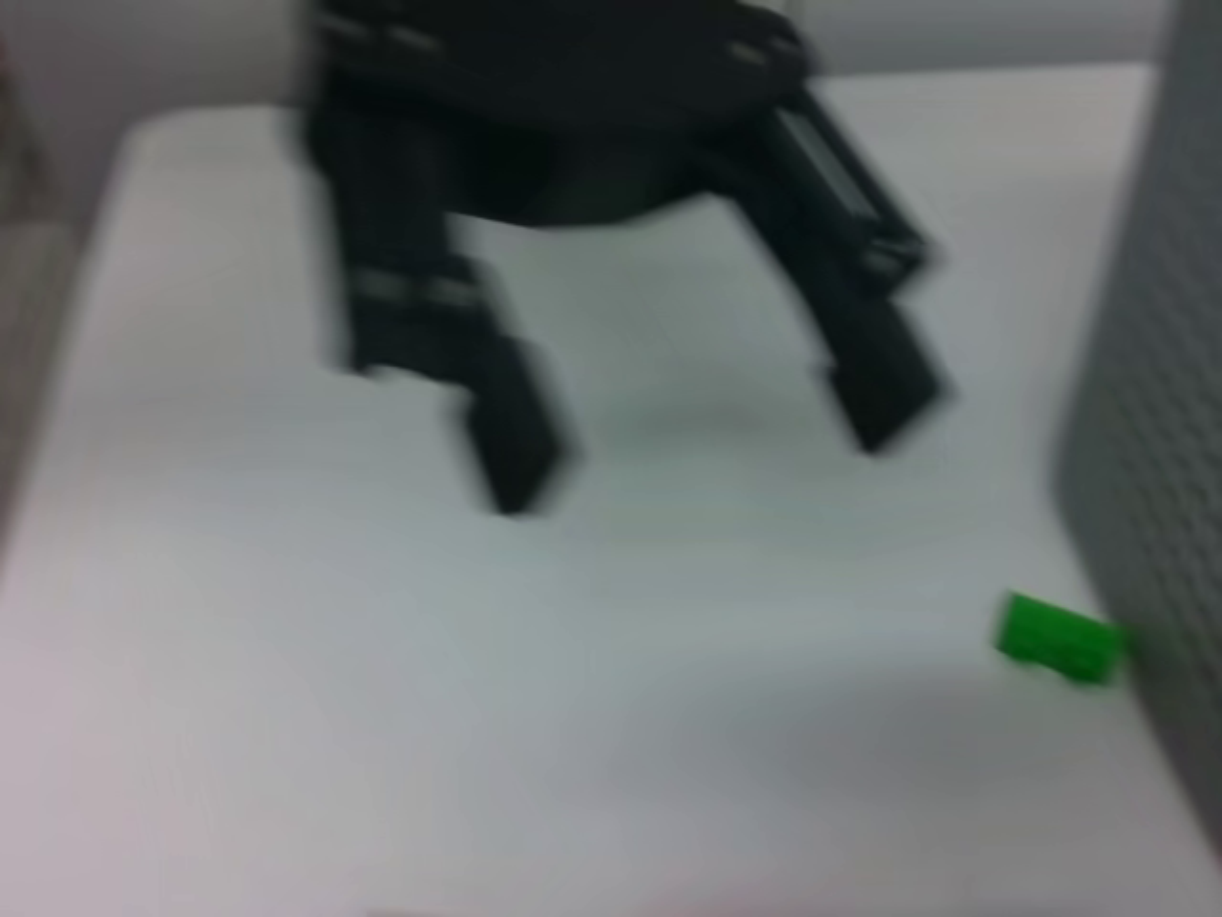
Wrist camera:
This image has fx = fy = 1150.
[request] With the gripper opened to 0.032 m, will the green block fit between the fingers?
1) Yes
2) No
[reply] 1) Yes
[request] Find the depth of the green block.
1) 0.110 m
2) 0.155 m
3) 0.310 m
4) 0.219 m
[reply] 3) 0.310 m
